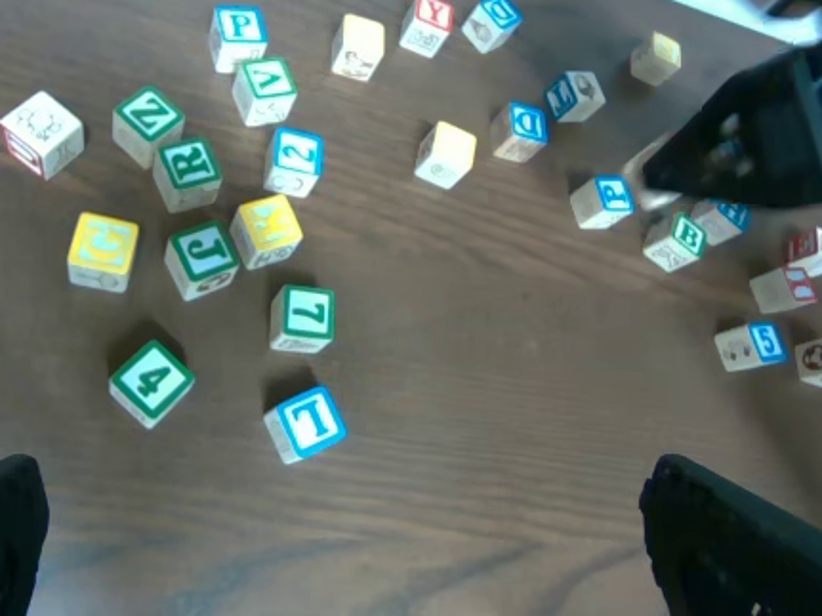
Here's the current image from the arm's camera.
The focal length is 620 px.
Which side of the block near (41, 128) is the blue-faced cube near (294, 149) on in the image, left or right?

Right

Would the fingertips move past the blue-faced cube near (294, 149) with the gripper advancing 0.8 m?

Yes

